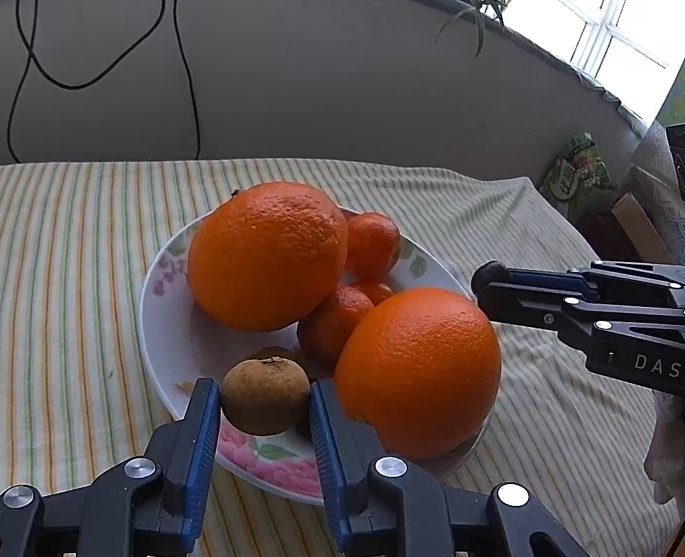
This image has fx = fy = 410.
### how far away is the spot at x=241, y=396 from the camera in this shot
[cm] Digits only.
11.1

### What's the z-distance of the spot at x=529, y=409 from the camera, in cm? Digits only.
22.8

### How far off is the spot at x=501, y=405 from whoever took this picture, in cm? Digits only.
22.4

